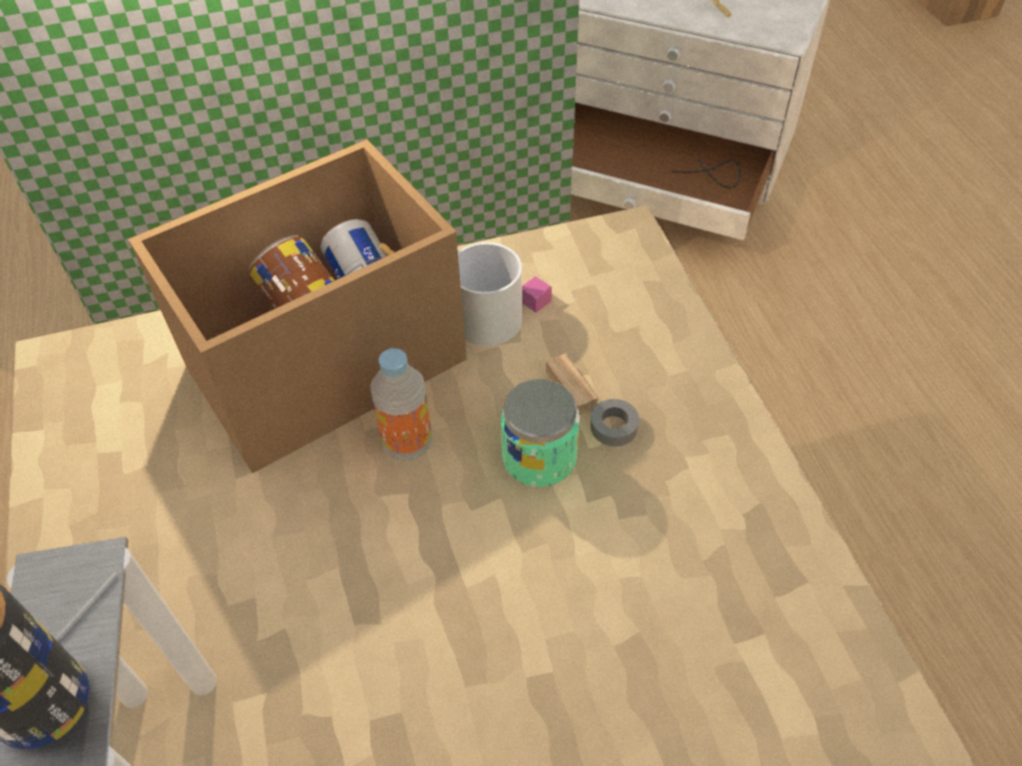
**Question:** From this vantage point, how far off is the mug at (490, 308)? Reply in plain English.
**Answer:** About 1.163 metres.

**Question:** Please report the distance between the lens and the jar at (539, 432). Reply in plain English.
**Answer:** 1.007 metres, roughly.

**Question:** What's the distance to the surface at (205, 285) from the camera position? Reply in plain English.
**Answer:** I'd say 1.123 metres.

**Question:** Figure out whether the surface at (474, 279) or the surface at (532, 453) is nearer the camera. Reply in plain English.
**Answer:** Closer: the surface at (532, 453)

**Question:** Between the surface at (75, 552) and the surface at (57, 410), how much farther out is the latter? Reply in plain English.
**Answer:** 0.419 metres more distance.

